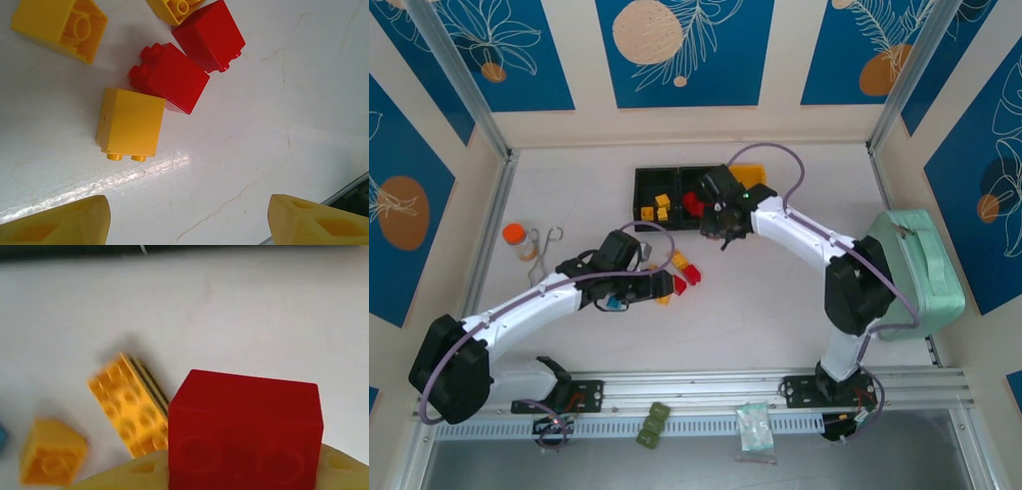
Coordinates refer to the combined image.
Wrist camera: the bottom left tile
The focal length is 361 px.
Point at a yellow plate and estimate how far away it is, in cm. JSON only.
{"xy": [131, 400], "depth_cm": 20.6}
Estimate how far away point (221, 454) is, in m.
0.073
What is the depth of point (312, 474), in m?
0.073
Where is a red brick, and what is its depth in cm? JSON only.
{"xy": [245, 455], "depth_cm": 7.3}
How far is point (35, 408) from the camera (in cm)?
24.9
